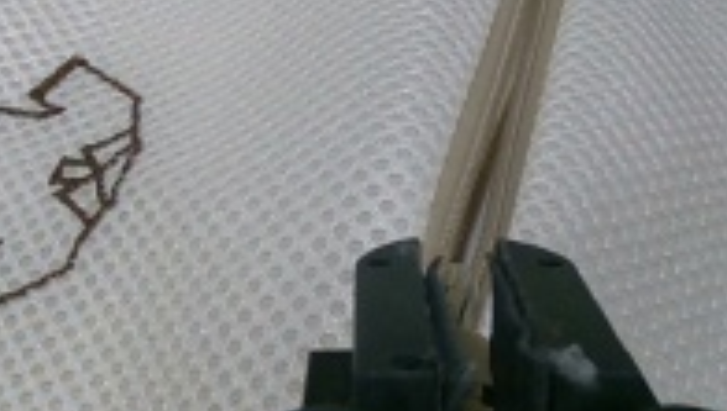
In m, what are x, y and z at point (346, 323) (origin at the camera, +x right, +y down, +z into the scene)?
(-0.003, 0.020, 0.134)

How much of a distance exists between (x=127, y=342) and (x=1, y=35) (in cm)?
8.2

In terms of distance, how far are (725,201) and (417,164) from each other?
0.064 m

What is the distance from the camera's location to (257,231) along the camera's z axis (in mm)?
157

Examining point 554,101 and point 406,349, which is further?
point 554,101

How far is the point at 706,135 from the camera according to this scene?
0.171 metres

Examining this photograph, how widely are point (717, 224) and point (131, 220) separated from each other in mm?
118

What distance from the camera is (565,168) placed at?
0.162 meters

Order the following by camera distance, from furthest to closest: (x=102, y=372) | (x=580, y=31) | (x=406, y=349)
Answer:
(x=580, y=31), (x=102, y=372), (x=406, y=349)

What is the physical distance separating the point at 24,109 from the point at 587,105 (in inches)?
4.72

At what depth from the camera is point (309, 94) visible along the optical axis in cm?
17.6

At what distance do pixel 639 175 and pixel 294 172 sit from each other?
0.231 ft

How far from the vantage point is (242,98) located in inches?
6.92

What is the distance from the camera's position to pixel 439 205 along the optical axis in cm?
15.8

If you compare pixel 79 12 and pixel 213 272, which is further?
pixel 79 12

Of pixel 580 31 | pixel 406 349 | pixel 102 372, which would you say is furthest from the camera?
pixel 580 31

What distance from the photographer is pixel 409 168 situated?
16.3cm

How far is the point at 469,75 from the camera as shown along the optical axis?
0.583ft

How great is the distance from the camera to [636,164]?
0.538ft

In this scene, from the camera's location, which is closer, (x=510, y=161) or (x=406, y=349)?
(x=406, y=349)

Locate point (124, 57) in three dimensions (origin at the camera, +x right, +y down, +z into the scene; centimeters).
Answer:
(-5.3, -3.3, 18.3)

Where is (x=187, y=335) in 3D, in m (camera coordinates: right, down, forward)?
(-0.032, 0.024, 0.146)

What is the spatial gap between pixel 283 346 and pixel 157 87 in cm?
7.2
